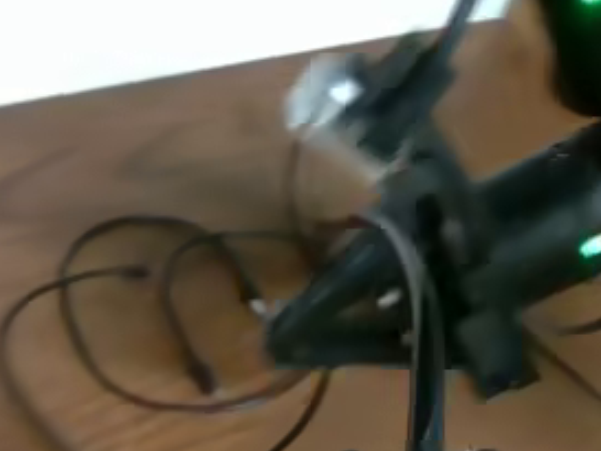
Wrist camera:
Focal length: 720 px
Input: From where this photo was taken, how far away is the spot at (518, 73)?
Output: 979 mm
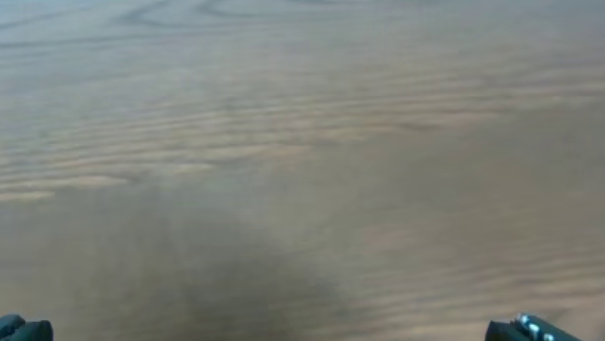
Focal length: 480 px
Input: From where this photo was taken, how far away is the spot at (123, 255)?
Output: 349 mm
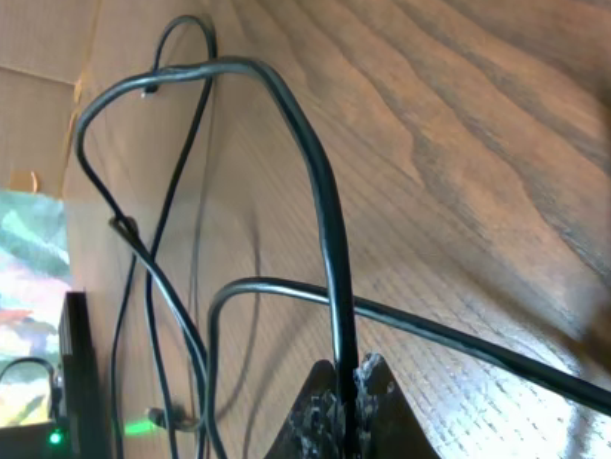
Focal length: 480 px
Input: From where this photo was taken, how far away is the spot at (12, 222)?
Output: 853 mm
